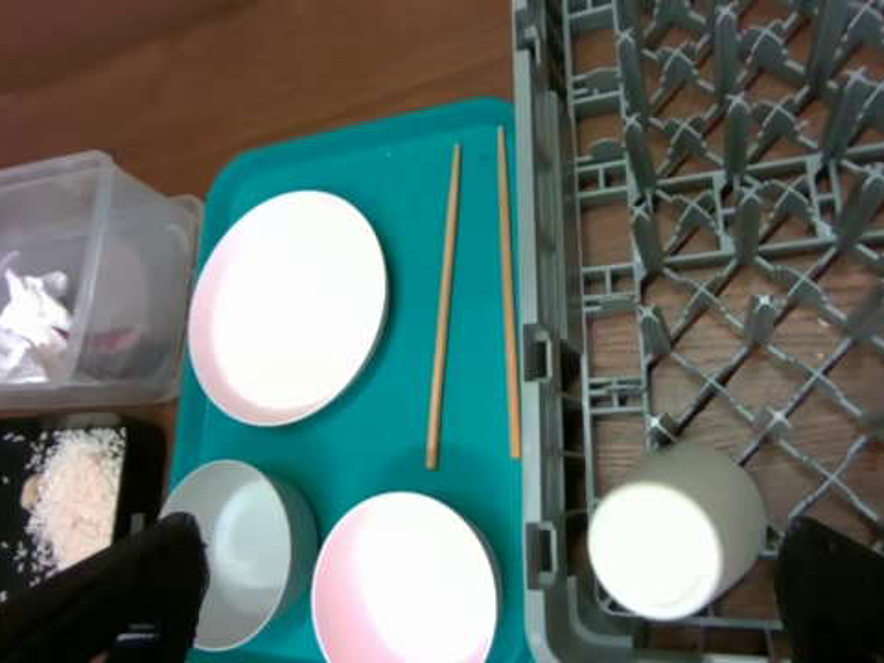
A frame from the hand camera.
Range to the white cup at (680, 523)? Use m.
0.239 m
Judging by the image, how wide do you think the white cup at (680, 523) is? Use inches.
2.3 in
